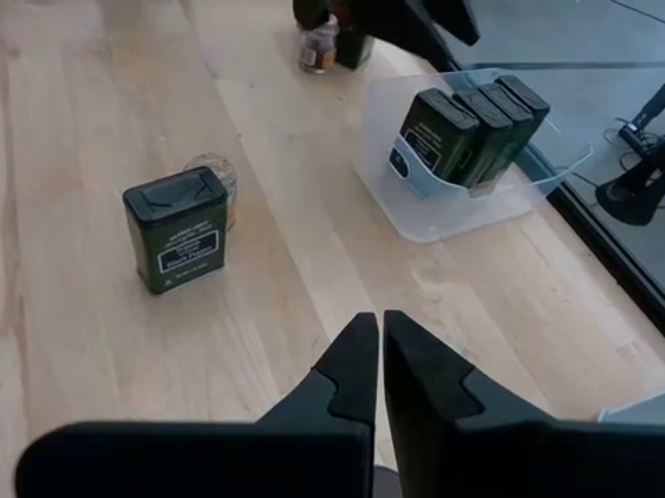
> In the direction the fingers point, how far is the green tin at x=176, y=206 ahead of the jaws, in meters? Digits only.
0.164
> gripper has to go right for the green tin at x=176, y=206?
no
